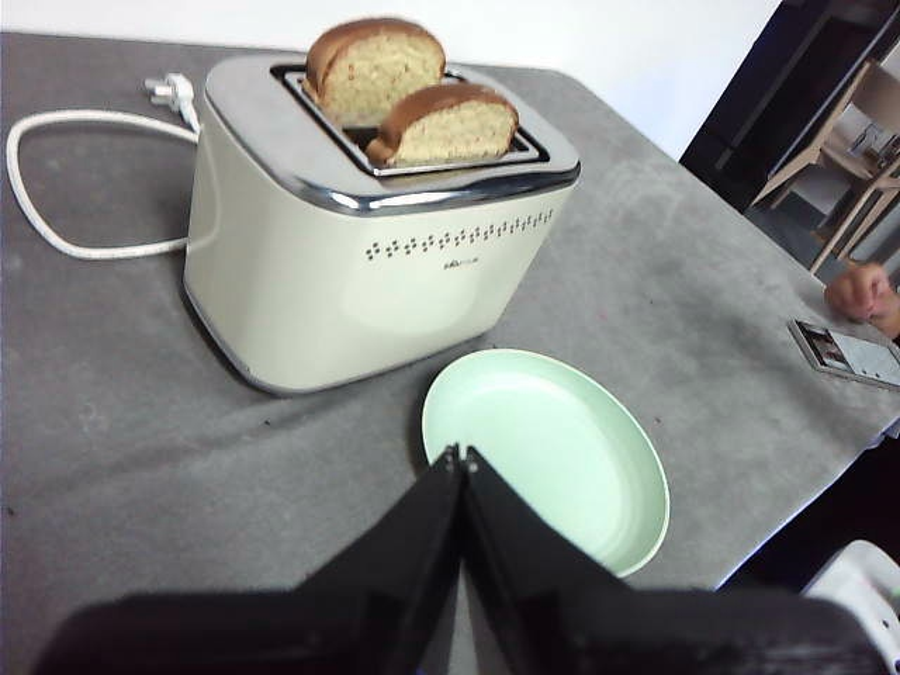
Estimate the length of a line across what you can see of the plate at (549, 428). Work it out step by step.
Actual size ≈ 20.3 cm
Edges: (437, 375), (668, 515)
Size in the image = √((668 − 437)² + (515 − 375)²) = 270 px
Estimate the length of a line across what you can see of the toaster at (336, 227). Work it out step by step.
Actual size ≈ 24.7 cm
Edges: (190, 216), (540, 243)
Size in the image = √((540 − 190)² + (243 − 216)²) = 351 px
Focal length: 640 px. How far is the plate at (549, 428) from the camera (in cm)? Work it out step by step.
Distance = focal length × actual size ÷ size in the image = 640 × 20.3 ÷ 270 = 48.1 cm
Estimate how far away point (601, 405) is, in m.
0.541
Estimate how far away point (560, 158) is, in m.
0.459
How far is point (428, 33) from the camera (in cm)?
42.2
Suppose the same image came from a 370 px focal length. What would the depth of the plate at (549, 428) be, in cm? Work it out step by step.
Distance = focal length × actual size ÷ size in the image = 370 × 20.3 ÷ 270 = 27.8 cm
